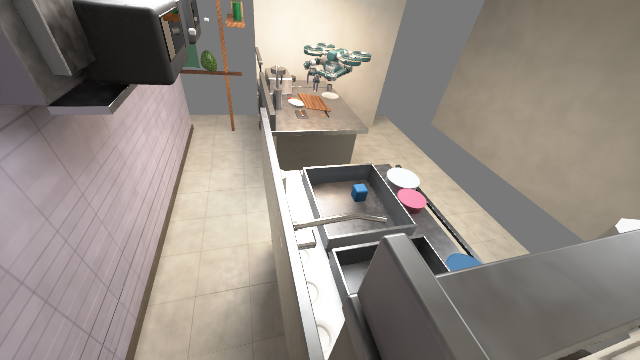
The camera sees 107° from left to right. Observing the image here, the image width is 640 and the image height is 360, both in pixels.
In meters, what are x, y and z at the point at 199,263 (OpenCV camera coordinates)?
(-1.144, 0.793, 2.281)

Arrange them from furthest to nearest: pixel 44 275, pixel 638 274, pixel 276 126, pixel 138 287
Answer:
pixel 276 126 > pixel 138 287 > pixel 44 275 > pixel 638 274

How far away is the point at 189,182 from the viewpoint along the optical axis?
3122 mm

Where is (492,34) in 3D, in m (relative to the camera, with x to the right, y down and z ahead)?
(2.912, -2.456, 4.056)

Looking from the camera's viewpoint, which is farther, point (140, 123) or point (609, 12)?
point (609, 12)

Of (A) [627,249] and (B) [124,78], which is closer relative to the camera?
(A) [627,249]

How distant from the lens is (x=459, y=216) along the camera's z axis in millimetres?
3218

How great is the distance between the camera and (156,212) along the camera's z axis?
233.1cm

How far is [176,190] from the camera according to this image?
9.636 feet

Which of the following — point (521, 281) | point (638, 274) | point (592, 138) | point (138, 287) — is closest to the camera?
point (521, 281)

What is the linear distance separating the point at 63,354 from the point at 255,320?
1122 millimetres

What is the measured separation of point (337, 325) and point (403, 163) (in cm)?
336.0

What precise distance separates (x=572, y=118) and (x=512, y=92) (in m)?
0.93

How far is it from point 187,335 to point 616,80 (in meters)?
5.06

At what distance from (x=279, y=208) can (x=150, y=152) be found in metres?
2.04

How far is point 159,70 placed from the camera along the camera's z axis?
119.5 cm

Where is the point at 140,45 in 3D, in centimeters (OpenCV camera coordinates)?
(-83.3, -62.4, 111.4)

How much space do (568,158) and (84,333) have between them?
16.692ft

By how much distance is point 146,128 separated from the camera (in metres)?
2.26

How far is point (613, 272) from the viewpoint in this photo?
0.810 feet

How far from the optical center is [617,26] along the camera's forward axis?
2.71 m

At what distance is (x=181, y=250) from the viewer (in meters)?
2.36

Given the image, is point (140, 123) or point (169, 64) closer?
point (169, 64)
